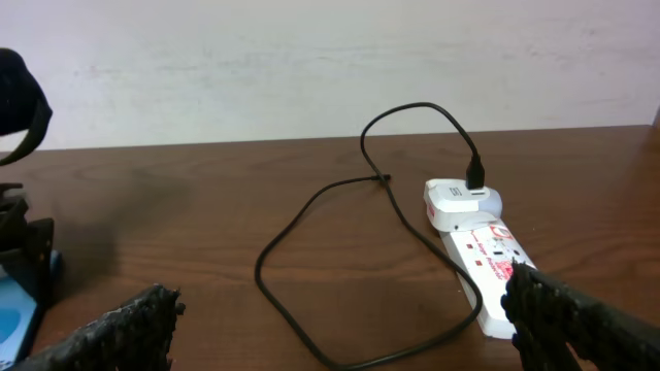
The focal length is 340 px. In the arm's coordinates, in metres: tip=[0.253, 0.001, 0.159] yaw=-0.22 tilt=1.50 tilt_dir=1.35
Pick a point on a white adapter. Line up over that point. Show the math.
White adapter: at (464, 210)
Where the gripper would land: below the picture
Gap right in the picture ≈ 0.128 m
Gap up in the picture ≈ 0.207 m
Picture right, in the arm's axes = (cos(yaw), sin(yaw)) = (cos(-0.22), sin(-0.22)) = (0.976, -0.218)
Picture up, in the arm's axes = (-sin(yaw), cos(yaw)) = (0.218, 0.976)
Move = gap right × picture right + gap up × picture up = 0.128 × (0.976, -0.218) + 0.207 × (0.218, 0.976) = (0.170, 0.174) m
New position = tip + move = (0.253, 0.001) + (0.170, 0.174) = (0.423, 0.175) m
Length of the move = √(0.170² + 0.174²) = 0.243 m
Already lined up (within 0.02 m)? 0.243 ≥ 0.02, so no
